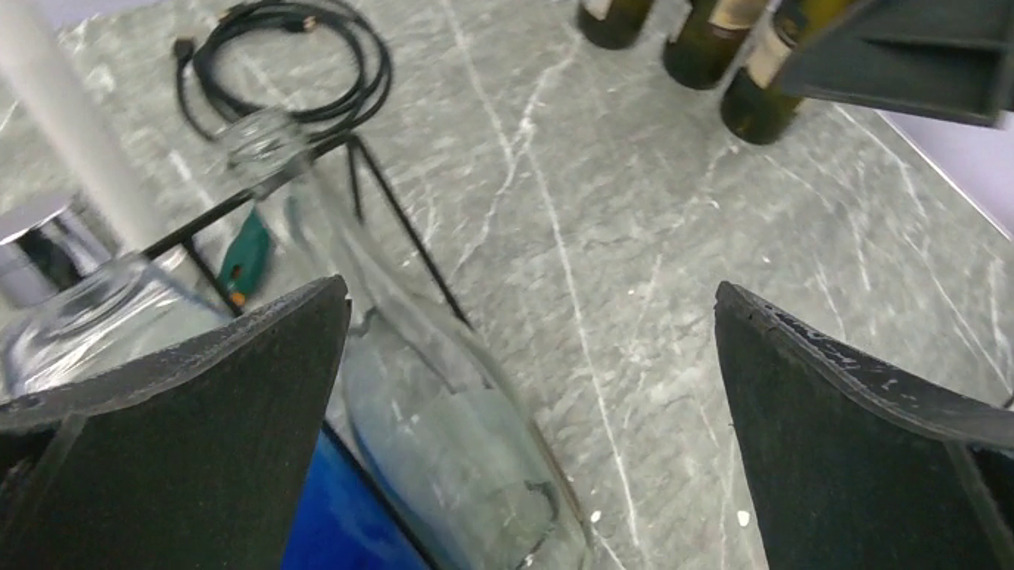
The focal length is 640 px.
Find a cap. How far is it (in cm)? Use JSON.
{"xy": [39, 249], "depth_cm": 18.3}
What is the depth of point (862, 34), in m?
0.22
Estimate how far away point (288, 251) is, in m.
0.26
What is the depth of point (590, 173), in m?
0.57
